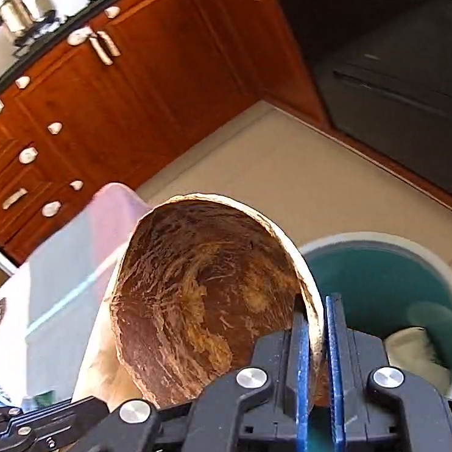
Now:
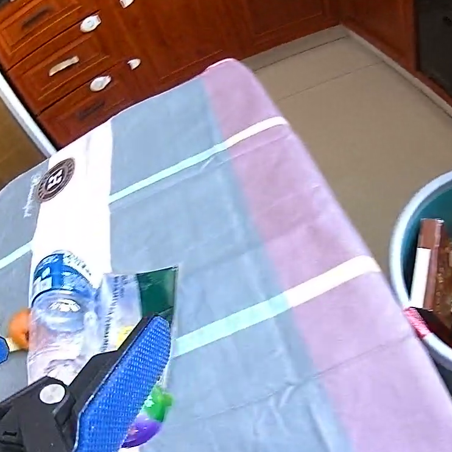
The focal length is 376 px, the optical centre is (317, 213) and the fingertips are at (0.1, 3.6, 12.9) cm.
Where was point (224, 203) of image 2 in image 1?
[90, 328]
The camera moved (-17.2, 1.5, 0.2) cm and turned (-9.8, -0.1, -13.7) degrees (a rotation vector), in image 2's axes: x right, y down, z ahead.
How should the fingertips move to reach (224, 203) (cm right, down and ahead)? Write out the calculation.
Same point in image 1: (90, 328)
Lens distortion: too large to triangulate
Depth ≈ 35.1 cm
Right of the camera = (x − centre x) × depth ÷ focal length = (224 − 317) × 35.1 ÷ 376 = -8.7 cm
Down from the camera = (y − centre y) × depth ÷ focal length = (203 − 213) × 35.1 ÷ 376 = -0.9 cm
From the fingertips = (right, down, depth) − fingertips = (-8.7, -0.9, 35.1) − (0.1, 3.6, 12.9) = (-8.8, -4.5, 22.2) cm
Between the fingers? no
